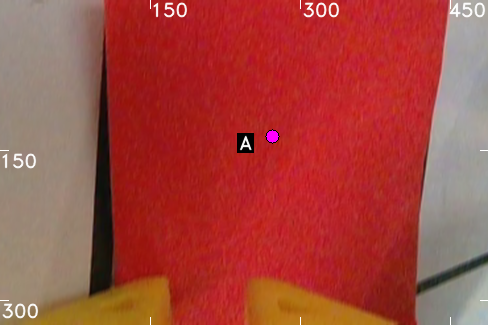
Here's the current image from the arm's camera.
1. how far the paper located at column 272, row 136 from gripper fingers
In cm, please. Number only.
3.3
